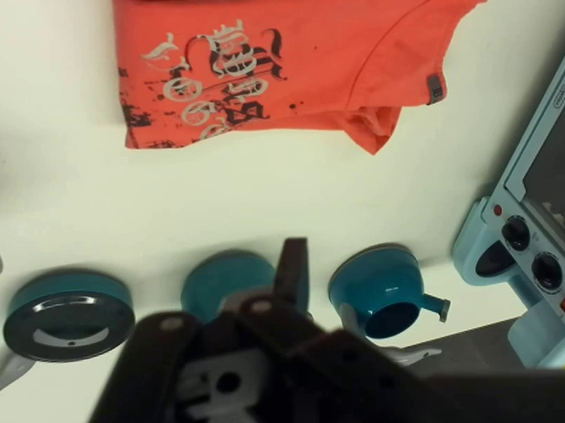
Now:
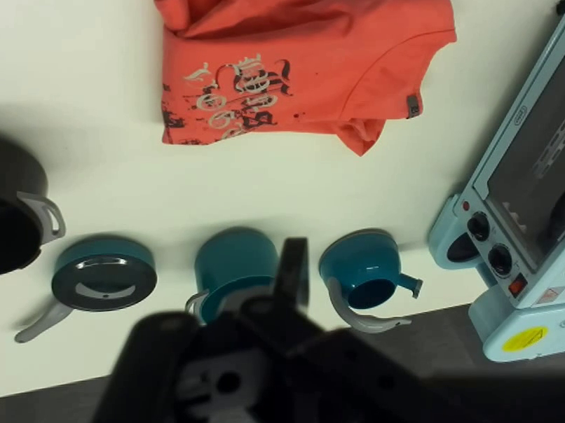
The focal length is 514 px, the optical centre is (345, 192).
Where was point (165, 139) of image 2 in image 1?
[129, 142]
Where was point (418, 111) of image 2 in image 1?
[441, 94]
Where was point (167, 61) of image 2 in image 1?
[120, 35]
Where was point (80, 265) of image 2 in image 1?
[37, 307]
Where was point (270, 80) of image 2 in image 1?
[257, 58]
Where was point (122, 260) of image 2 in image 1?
[90, 299]
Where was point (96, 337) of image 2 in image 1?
[65, 391]
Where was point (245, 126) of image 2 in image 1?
[229, 121]
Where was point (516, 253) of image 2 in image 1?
out of view
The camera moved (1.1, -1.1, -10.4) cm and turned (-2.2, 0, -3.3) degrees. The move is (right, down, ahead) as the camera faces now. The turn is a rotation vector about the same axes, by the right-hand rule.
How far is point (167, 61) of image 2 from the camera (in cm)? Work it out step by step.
Same point in image 1: (120, 35)
Lens distortion: small
With the camera's turn undone = (120, 35) rotated by (2.2, 0, 3.3) degrees = (127, 0)
Shift in y = 0 - 61 = -61 px
Pixels from centre = 0 - 192 = -192 px
Depth = (focal length × move down - pixels from centre × move ahead) / shift = (514 × (-1.1) - (-192) × (-10.4)) / (-61) = (-565.4 - 1996.8) / (-61) = -2562.2 / (-61) = 42.0 cm
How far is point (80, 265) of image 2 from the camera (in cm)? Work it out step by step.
Same point in image 1: (37, 307)
Lens distortion: small
With the camera's turn undone = (37, 307) rotated by (2.2, 0, 3.3) degrees = (34, 269)
Shift in x = 34 - 80 = -46 px
Pixels from centre = 34 - 345 = -311 px
Depth = (focal length × move right - pixels from centre × move ahead) / shift = (514 × 1.1 - (-311) × (-10.4)) / (-46) = (565.4 - 3234.4) / (-46) = -2669 / (-46) = 58.0 cm
